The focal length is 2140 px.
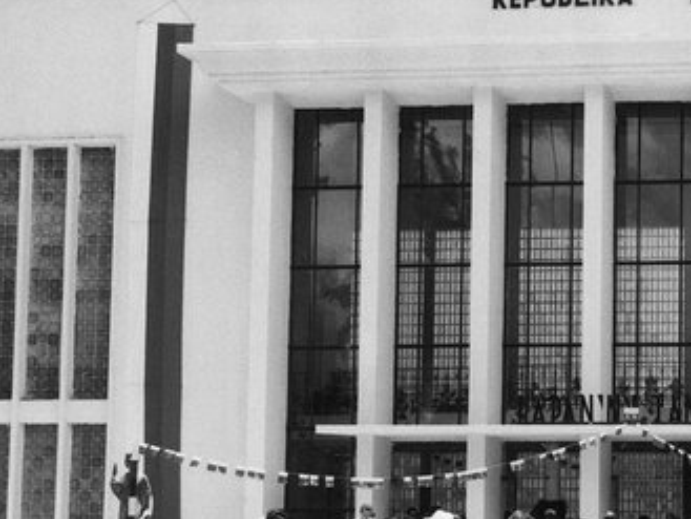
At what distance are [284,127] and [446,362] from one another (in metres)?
4.83

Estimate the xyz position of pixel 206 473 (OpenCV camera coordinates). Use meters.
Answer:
(-2.29, 3.56, 35.86)

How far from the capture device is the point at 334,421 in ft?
118

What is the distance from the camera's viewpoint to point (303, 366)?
3629 cm

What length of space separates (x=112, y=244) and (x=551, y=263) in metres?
7.50

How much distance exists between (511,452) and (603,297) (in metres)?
3.24

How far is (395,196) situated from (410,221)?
0.50m

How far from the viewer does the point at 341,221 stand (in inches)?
1439

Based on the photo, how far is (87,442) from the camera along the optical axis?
120 feet

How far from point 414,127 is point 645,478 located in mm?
7157

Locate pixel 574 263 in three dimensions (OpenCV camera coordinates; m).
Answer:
(3.82, 0.07, 35.55)

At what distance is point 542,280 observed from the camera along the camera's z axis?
3572 centimetres

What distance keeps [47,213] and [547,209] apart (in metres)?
8.64

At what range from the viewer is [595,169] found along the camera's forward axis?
114 feet

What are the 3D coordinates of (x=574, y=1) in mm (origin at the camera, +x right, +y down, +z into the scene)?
(3789, -4290, 35327)

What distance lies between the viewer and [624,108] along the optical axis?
35832 mm

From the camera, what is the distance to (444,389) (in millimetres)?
35734

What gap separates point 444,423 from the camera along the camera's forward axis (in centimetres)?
3551
